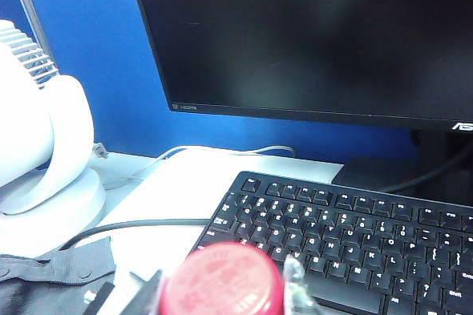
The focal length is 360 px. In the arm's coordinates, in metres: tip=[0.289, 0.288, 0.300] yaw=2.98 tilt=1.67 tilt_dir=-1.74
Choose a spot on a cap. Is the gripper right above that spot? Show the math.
Cap: at (221, 283)
Where the gripper would land: (225, 274)
Gap right in the image ≈ -0.001 m
Gap up in the image ≈ -0.002 m
Image right, in the arm's axes = (cos(yaw), sin(yaw)) = (cos(2.98), sin(2.98)) = (-0.987, 0.161)
Image up, in the arm's axes = (-sin(yaw), cos(yaw)) = (-0.161, -0.987)
Move = gap right × image right + gap up × image up = -0.001 × (-0.987, 0.161) + (-0.002) × (-0.161, -0.987) = (0.001, 0.002) m
Goal = tip + move = (0.289, 0.288) + (0.001, 0.002) = (0.290, 0.290) m
Length of the move = √(0.001² + 0.002²) = 0.002 m
Lined up (within 0.02 m)? 0.002 < 0.02, so yes
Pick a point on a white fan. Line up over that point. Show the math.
White fan: at (39, 141)
Where the gripper would land: (225, 274)
Gap right in the image ≈ -0.290 m
Gap up in the image ≈ 0.328 m
Image right, in the arm's axes = (cos(yaw), sin(yaw)) = (cos(2.98), sin(2.98)) = (-0.987, 0.161)
Image up, in the arm's axes = (-sin(yaw), cos(yaw)) = (-0.161, -0.987)
Move = gap right × image right + gap up × image up = -0.290 × (-0.987, 0.161) + 0.328 × (-0.161, -0.987) = (0.233, -0.370) m
Goal = tip + move = (0.289, 0.288) + (0.233, -0.370) = (0.522, -0.082) m
Length of the move = √(0.233² + (-0.370)²) = 0.437 m
Lined up already (within 0.02 m)? 0.437 ≥ 0.02, so no
